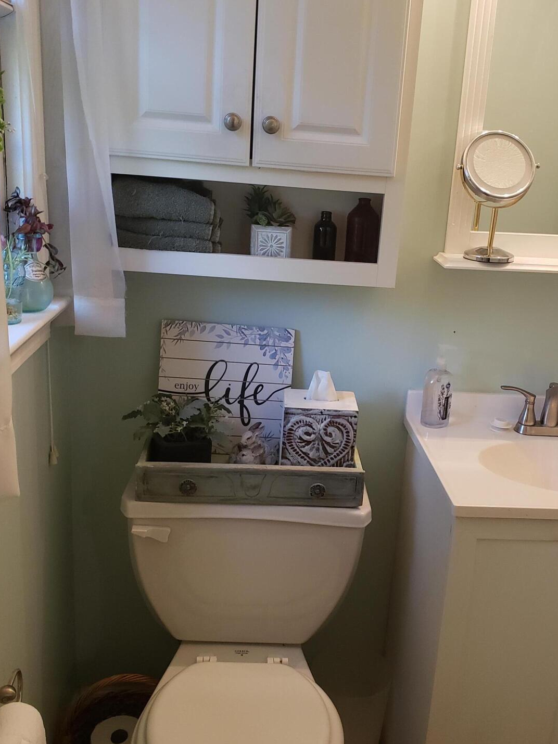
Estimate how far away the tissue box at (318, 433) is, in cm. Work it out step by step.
Edge pixels: (282, 428), (357, 428)
Physical size ≈ 15.9 cm
Size in the image = 357 - 282 = 75 px
Focal length ≈ 780 px
Depth = focal length · physical size / size in the image = 780 · 15.9 / 75 = 165.4 cm
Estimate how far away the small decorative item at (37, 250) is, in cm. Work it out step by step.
Edge pixels: (31, 198), (33, 313)
Physical size ≈ 20.0 cm
Size in the image = √((33 - 31)² + (313 - 198)²) = 115 px
Depth = focal length · physical size / size in the image = 780 · 20.0 / 115 = 135.7 cm
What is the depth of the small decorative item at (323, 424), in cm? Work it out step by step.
Edge pixels: (305, 390), (305, 466)
Physical size ≈ 16.0 cm
Size in the image = 466 - 390 = 76 px
Depth = focal length · physical size / size in the image = 780 · 16.0 / 76 = 164.2 cm
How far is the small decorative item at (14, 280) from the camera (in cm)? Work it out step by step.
Edge pixels: (10, 241), (17, 324)
Physical size ≈ 13.8 cm
Size in the image = √((17 - 10)² + (324 - 241)²) = 83 px
Depth = focal length · physical size / size in the image = 780 · 13.8 / 83 = 129.7 cm
